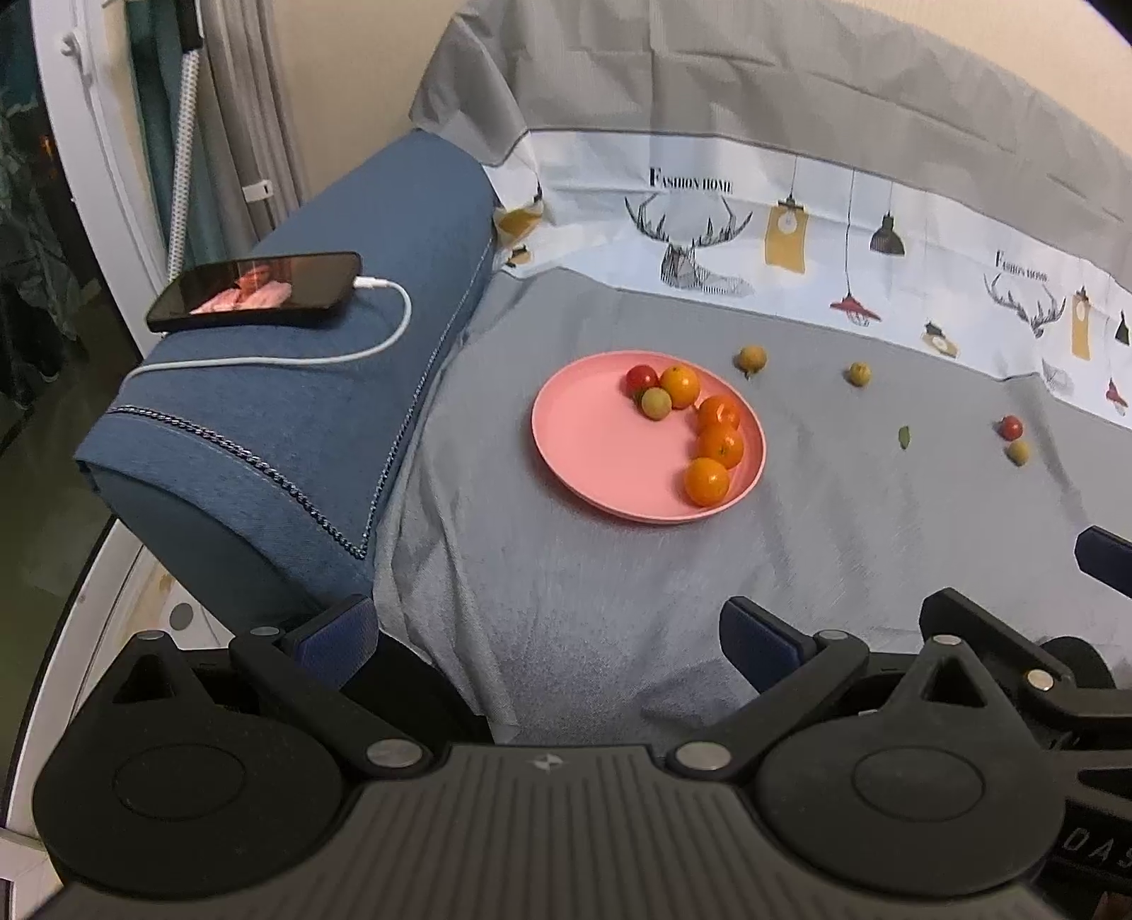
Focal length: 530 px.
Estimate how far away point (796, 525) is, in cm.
39.5
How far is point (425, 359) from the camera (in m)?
0.446
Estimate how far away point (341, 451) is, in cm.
31.1
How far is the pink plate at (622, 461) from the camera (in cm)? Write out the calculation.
Real size ≈ 19.9 cm
Opposite edges: (535, 403), (762, 471)
Size in the image = √((762 - 535)² + (471 - 403)²) = 237 px
Depth = focal length · real size / size in the image = 530 · 19.9 / 237 = 44.5 cm
